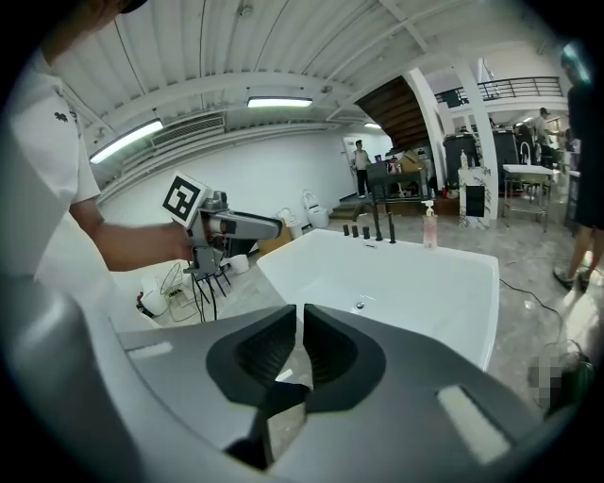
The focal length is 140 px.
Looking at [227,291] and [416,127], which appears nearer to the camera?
[227,291]

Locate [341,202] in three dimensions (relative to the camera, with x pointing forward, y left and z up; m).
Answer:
(4.327, -1.240, 1.103)

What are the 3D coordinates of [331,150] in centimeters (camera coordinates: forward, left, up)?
(399.0, -93.3, 270.8)

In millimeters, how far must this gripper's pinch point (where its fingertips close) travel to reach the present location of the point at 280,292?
718

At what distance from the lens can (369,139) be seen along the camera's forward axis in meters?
4.667

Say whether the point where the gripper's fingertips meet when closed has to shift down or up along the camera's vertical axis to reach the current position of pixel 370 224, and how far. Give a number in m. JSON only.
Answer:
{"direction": "up", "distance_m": 0.300}

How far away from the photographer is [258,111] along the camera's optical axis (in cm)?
232.1

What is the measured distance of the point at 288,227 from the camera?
3.045 meters

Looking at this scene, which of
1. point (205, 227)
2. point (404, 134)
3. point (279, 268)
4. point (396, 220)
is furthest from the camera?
point (404, 134)

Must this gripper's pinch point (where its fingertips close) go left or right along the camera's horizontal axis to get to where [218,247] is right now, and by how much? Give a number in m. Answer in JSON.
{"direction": "left", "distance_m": 0.133}

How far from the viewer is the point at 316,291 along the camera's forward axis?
1.335 meters

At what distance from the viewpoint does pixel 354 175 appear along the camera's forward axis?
174.96 inches

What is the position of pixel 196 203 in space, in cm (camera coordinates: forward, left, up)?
(16.7, 14.4, 4.7)

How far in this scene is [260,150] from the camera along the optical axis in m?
3.091

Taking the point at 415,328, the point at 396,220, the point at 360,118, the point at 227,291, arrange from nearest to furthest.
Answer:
1. the point at 415,328
2. the point at 227,291
3. the point at 396,220
4. the point at 360,118

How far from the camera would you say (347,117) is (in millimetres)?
3281

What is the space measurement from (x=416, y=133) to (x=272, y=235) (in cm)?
508.5

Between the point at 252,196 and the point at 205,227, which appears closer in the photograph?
the point at 205,227

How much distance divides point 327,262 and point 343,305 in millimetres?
452

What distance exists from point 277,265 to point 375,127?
6.936 meters

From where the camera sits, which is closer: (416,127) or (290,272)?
(290,272)

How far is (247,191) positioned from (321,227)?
2.000 metres

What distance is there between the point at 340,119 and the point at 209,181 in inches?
148.49

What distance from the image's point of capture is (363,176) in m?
3.769

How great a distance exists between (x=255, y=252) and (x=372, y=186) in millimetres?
2949

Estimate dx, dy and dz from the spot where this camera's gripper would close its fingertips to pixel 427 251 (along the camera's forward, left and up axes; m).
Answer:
(0.508, -0.683, -0.022)

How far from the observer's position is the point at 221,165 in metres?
2.750
